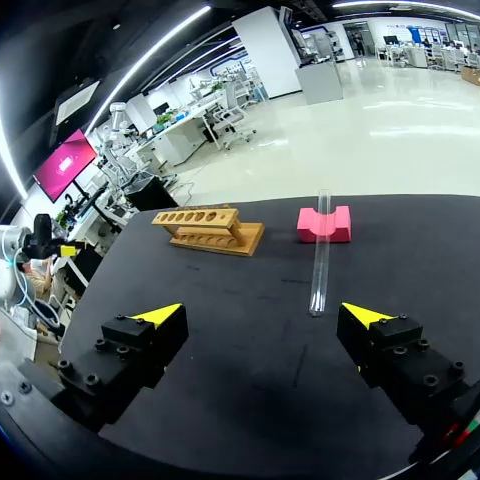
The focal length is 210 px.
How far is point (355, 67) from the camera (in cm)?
406.6
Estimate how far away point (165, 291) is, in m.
0.388
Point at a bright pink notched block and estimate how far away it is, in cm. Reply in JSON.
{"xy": [337, 225], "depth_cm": 29.7}
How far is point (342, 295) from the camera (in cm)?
26.1
